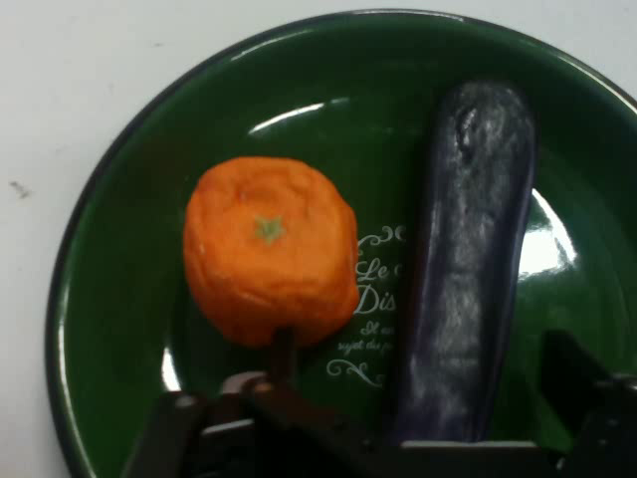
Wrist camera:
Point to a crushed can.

not in view

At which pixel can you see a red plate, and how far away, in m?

no red plate in this image

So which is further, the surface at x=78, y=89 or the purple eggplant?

surface at x=78, y=89

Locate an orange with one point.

x=270, y=250

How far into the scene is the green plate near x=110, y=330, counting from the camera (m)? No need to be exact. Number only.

0.20

